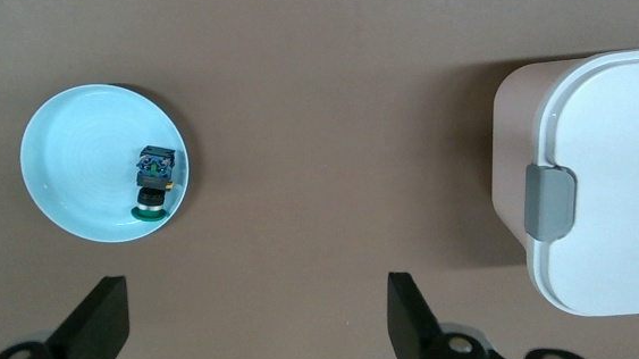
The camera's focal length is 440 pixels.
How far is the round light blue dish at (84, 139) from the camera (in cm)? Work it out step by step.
Real size ≈ 18.4 cm
Opposite edges: (20, 163), (187, 163)
Apparent size = 187 - 20 = 167 px
Distance = focal length * real size / apparent size = 440 * 18.4 / 167 = 48.5 cm
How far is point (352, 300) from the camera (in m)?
0.549
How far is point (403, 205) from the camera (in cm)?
52.2
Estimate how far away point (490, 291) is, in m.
0.551
